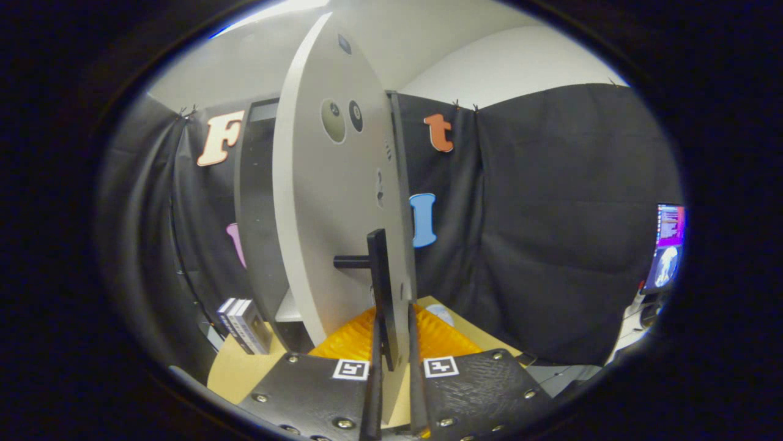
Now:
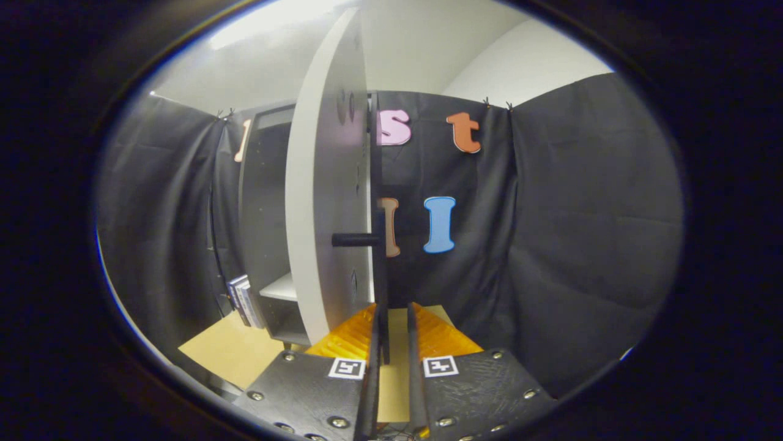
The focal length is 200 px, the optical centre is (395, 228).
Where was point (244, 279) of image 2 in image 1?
[235, 304]
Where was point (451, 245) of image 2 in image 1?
[434, 238]
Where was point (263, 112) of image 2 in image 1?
[261, 100]
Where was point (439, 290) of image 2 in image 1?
[426, 280]
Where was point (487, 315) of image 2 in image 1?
[471, 298]
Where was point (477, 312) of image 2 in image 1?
[462, 296]
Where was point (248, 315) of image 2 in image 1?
[249, 342]
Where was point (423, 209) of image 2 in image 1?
[408, 206]
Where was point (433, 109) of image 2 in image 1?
[409, 110]
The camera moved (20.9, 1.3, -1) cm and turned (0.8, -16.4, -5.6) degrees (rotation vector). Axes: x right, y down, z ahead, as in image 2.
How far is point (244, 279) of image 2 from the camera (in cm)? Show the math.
In image 1: (235, 304)
Lens distortion: too large to triangulate
Depth by eye ≈ 72.2 cm
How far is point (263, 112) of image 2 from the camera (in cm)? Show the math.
In image 1: (261, 100)
Lens distortion: too large to triangulate
Depth by eye ≈ 41.9 cm
